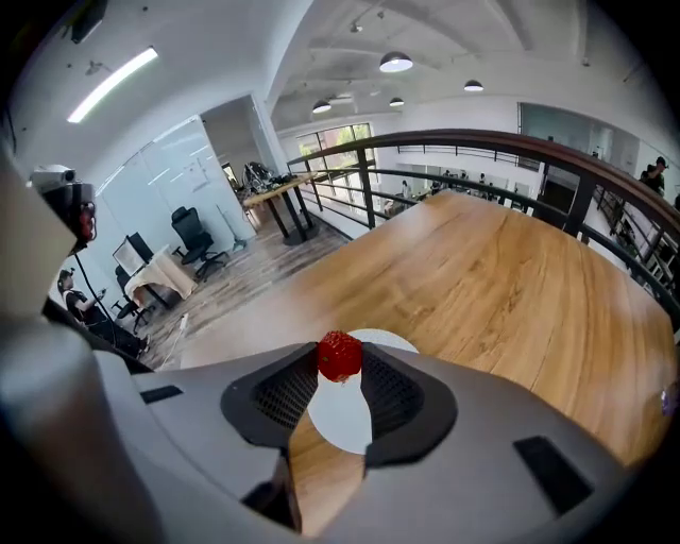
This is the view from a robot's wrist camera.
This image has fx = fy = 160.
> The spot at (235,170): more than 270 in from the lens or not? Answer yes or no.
No
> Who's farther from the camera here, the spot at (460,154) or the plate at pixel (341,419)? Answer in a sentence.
Of the spot at (460,154) and the plate at pixel (341,419), the more remote from the camera is the spot at (460,154).
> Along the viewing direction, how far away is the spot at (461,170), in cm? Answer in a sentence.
Along the camera's viewing axis, the spot at (461,170) is 399.1 cm out.
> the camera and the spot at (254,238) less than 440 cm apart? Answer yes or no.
Yes
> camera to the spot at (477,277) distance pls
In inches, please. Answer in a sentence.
In camera coordinates, the spot at (477,277) has a depth of 12.4 in.
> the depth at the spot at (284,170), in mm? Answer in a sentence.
The spot at (284,170) appears at a camera distance of 2371 mm.
